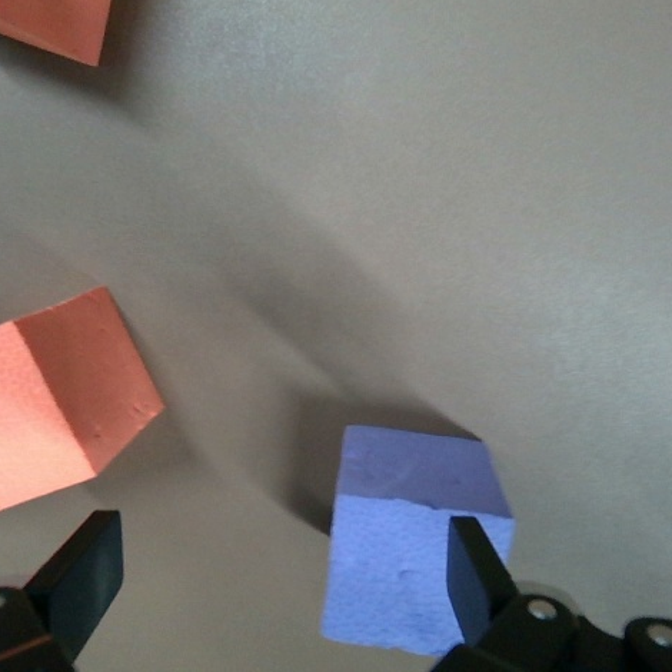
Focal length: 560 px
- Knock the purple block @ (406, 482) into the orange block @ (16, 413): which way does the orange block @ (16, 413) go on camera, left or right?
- left
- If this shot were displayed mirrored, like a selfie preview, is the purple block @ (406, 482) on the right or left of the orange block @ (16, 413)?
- left
